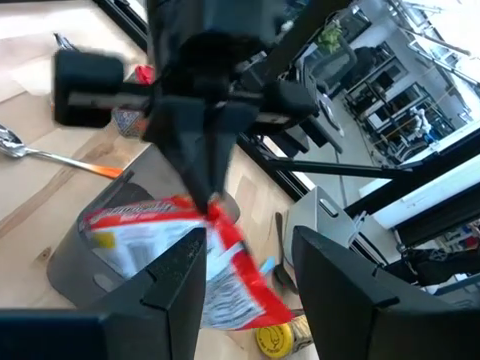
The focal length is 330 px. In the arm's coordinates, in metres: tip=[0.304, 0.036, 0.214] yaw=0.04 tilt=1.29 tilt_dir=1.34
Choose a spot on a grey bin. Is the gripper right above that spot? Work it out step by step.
Grey bin: at (82, 276)
Going straight down, the gripper lands: below the picture
Gap right in the picture ≈ 0.001 m
Gap up in the picture ≈ 0.067 m
Picture right, in the arm's axes = (cos(yaw), sin(yaw)) = (cos(0.04), sin(0.04)) = (0.999, 0.040)
Picture up, in the arm's axes = (-sin(yaw), cos(yaw)) = (-0.040, 0.999)
Move = gap right × picture right + gap up × picture up = 0.001 × (0.999, 0.040) + 0.067 × (-0.040, 0.999) = (-0.002, 0.067) m
Goal = tip + move = (0.304, 0.036) + (-0.002, 0.067) = (0.302, 0.103) m
Length of the move = √((-0.002)² + 0.067²) = 0.067 m
Lined up (within 0.02 m)? 0.067 ≥ 0.02, so no
